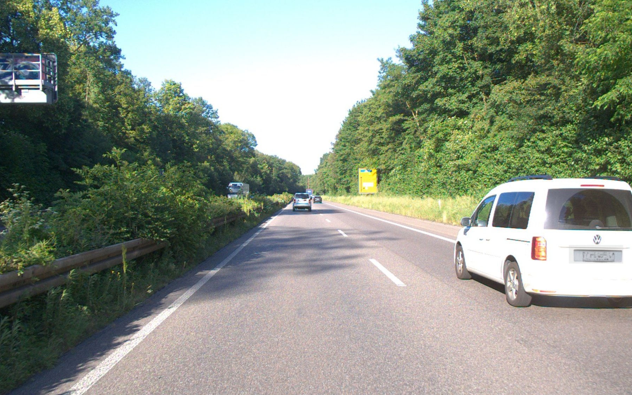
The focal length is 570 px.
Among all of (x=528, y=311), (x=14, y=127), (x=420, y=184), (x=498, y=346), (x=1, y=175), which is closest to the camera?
(x=498, y=346)

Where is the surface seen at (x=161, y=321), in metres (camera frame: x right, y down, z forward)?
(-1.88, 1.44, 6.92)

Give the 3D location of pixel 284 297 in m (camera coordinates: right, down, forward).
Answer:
(-0.49, 1.46, 8.70)

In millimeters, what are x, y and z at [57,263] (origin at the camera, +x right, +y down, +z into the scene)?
(-2839, 692, 6225)

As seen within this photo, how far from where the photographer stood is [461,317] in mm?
7281

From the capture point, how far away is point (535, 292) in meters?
7.61

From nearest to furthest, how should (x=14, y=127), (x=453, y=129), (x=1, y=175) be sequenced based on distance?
(x=1, y=175)
(x=14, y=127)
(x=453, y=129)

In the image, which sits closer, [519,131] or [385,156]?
[519,131]

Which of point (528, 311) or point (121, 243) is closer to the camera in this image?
point (528, 311)

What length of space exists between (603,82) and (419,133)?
1565 inches

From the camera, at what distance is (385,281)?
33.8 feet

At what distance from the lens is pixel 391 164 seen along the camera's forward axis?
78.2m

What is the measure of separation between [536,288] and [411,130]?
6622 centimetres

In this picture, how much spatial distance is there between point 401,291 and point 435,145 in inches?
1598

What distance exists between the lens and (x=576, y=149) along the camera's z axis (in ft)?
78.8

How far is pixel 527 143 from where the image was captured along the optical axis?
30.3 meters

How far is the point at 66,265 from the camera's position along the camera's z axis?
21.6ft

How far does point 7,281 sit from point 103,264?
264 centimetres

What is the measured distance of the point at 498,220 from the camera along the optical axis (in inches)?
363

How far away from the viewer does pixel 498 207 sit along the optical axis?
30.5 feet

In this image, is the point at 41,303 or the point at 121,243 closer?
the point at 41,303

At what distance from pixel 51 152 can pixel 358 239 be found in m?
33.7

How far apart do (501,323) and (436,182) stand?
44291 mm
